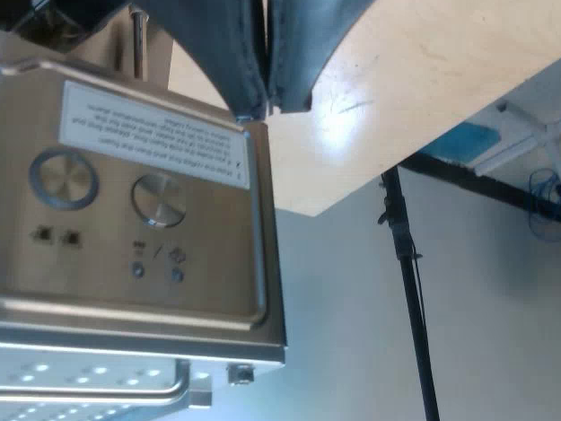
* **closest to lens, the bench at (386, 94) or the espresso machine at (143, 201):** the espresso machine
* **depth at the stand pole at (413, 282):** 123.9cm
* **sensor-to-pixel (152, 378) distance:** 18.3cm
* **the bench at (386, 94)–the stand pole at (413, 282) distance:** 74.0cm
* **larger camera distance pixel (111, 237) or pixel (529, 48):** pixel (529, 48)
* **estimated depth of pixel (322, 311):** 146.3cm
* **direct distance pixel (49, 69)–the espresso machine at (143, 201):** 5.2cm
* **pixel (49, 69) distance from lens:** 17.6cm
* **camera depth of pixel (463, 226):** 209.5cm
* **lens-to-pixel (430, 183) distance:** 209.6cm
